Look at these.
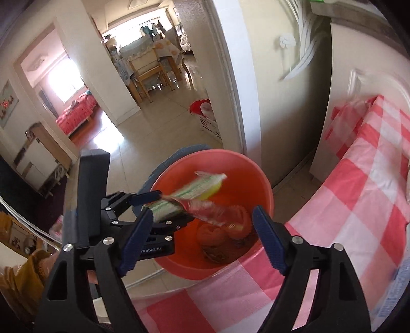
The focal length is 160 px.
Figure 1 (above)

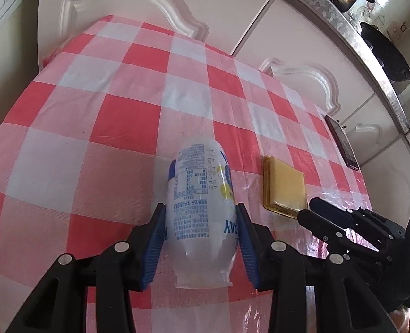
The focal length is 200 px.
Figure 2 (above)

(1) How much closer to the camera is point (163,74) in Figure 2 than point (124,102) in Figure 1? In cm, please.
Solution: 155.5 centimetres.
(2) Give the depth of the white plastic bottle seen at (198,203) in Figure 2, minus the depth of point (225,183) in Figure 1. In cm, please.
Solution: -24.2 centimetres.
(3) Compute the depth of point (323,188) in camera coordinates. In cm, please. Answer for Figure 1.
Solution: 12.5 centimetres.
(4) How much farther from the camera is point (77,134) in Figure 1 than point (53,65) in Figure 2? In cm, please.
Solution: 239.9 centimetres.
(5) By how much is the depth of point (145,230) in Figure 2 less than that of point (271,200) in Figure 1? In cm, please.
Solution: 11.8 centimetres.
